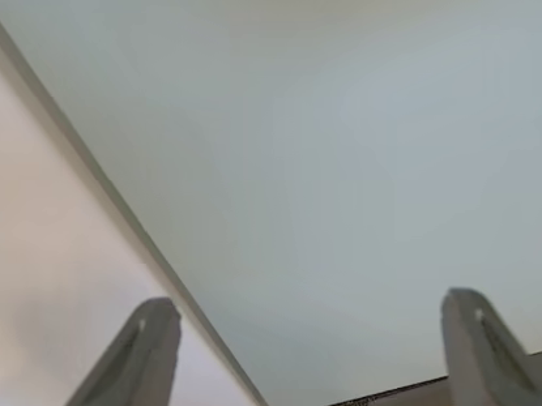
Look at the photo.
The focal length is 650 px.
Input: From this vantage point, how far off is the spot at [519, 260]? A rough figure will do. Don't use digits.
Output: Three hundred fifty-two millimetres
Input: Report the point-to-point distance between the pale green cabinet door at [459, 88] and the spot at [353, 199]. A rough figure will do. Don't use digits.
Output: Seventy-five millimetres
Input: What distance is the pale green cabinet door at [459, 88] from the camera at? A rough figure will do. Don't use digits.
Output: Two hundred seventy-four millimetres
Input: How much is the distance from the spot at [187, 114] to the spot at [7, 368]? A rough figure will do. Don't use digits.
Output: Two hundred twenty-one millimetres
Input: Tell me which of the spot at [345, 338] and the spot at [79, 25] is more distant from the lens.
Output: The spot at [345, 338]
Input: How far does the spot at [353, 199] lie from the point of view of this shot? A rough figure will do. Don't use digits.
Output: Three hundred fourteen millimetres
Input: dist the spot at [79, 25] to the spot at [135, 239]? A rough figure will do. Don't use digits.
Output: One hundred twenty millimetres
